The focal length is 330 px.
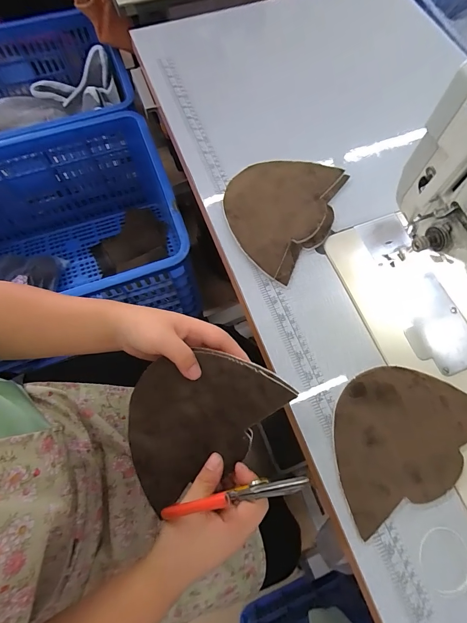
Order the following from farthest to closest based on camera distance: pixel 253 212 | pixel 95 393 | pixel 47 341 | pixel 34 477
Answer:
pixel 95 393, pixel 253 212, pixel 47 341, pixel 34 477

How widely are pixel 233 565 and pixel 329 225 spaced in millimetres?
515

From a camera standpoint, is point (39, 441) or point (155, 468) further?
point (155, 468)

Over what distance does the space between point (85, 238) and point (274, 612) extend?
3.607 feet

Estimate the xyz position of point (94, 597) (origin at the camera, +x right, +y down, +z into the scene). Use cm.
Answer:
(-12.8, 26.4, 30.2)

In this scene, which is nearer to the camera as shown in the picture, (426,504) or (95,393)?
(426,504)

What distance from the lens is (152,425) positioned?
0.35m

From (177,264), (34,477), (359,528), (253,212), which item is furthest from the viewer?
(177,264)

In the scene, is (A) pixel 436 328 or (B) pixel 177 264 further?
(B) pixel 177 264

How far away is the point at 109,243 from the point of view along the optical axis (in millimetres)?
898

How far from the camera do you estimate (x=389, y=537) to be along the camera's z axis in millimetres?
320

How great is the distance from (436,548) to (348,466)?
10.6 cm

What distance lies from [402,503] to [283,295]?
0.25m

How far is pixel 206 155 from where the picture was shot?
1.614ft

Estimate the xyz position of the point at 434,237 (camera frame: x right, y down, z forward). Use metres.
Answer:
(0.183, -0.067, 0.298)

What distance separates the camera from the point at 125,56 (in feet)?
2.48

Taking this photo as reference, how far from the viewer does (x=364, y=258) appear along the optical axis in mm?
432

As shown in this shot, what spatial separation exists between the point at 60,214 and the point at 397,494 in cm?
97.2

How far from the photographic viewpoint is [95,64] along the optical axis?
0.92 m

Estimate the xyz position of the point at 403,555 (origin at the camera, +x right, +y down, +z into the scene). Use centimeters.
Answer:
(16.3, 23.4, 31.5)

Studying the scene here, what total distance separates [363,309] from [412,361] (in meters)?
0.08

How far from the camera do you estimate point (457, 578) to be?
30.8 cm

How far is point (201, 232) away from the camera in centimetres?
119.2
